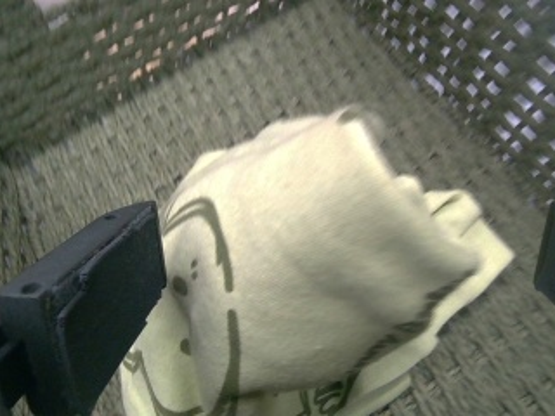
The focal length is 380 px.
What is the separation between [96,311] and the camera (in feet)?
0.221

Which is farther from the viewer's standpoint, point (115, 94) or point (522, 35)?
point (115, 94)

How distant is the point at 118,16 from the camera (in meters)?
0.229

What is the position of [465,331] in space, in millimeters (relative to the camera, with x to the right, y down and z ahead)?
(90, 59, 172)

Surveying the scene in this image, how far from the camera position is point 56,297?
0.059 m

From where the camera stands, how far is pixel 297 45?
252 mm

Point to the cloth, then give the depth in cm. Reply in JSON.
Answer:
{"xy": [314, 260], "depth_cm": 7.4}

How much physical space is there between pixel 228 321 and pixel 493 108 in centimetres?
17.4

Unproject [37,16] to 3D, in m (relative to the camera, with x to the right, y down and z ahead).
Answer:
(-0.127, -0.102, 0.210)

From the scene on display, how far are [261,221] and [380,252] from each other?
0.026 m

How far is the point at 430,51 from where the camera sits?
0.205 metres

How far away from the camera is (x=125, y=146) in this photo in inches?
9.86

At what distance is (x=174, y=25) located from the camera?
249mm

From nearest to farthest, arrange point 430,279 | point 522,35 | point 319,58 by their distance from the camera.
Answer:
point 430,279
point 522,35
point 319,58

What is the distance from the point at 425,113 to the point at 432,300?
168 millimetres

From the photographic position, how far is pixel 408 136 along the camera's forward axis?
21.2 cm

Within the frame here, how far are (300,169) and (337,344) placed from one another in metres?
0.039

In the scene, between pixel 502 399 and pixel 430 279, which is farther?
pixel 502 399
